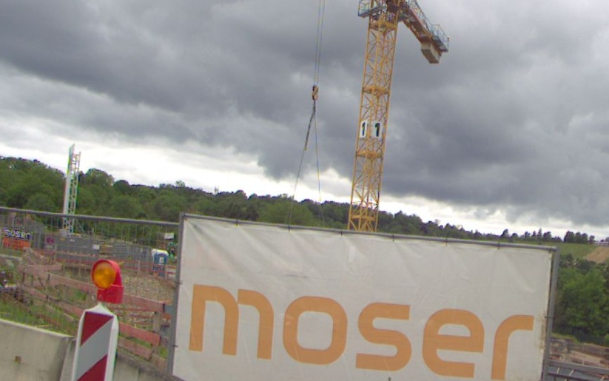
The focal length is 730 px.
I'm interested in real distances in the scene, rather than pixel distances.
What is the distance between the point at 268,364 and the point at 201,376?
644 mm

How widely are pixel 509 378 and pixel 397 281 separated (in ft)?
4.34

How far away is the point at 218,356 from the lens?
6.67 m

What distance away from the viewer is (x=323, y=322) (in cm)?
651

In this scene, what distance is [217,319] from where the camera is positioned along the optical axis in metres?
6.71

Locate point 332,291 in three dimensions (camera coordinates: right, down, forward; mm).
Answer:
(260, 871, 6545)

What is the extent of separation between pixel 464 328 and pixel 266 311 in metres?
1.80

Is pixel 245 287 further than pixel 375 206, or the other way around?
pixel 375 206

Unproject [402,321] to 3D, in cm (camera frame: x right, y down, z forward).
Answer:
(87, 112, 641)

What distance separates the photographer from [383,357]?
21.0 ft

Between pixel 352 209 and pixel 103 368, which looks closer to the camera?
pixel 103 368

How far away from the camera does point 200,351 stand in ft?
22.0

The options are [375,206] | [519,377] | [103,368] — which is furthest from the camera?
[375,206]

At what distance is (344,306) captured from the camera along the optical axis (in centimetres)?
651

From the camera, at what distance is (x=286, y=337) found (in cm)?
655

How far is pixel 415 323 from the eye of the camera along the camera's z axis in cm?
640

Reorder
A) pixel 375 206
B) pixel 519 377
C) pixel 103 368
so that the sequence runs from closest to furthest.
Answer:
pixel 103 368 < pixel 519 377 < pixel 375 206

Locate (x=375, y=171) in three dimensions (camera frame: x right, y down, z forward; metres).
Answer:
(5.77, -1.43, 58.70)

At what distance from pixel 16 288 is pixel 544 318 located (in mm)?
18890

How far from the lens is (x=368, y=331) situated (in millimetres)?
6456

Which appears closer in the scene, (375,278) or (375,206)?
(375,278)

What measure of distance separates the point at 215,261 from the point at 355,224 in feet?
173

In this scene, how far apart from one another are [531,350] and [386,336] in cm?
132
